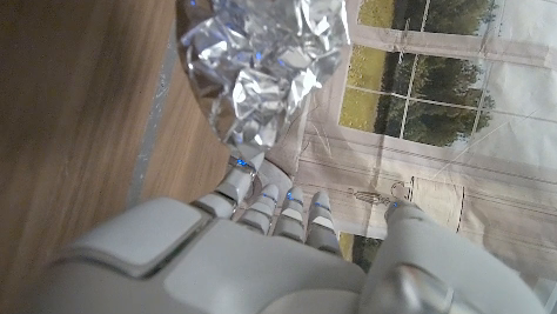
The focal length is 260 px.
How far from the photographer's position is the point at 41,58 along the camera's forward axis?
14.4 centimetres

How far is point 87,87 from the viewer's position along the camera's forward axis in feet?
0.567

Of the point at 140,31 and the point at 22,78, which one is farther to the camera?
the point at 140,31

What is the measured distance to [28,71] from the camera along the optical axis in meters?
0.140

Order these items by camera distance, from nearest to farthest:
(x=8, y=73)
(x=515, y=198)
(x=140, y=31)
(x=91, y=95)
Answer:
(x=8, y=73) → (x=91, y=95) → (x=140, y=31) → (x=515, y=198)

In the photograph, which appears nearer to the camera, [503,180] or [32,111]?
[32,111]

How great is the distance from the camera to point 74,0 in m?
0.155

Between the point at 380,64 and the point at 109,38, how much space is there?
1.479 feet

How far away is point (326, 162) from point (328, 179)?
3.0cm

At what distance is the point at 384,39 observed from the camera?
0.502 metres

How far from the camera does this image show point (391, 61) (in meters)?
0.496

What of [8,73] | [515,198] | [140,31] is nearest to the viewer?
[8,73]

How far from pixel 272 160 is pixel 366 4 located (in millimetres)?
334

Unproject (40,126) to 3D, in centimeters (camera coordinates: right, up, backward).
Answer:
(-12.2, 1.4, -15.0)

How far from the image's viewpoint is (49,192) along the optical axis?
0.163 m

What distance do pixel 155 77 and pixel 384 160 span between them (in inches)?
15.71

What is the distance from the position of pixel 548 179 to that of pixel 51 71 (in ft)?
2.169

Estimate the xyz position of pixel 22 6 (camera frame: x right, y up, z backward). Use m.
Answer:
(-0.111, 0.060, -0.132)

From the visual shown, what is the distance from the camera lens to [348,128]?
497 mm

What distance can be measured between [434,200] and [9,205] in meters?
0.544

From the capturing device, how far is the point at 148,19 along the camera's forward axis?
212mm

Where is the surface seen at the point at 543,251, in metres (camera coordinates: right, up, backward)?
(0.491, -0.160, -0.424)
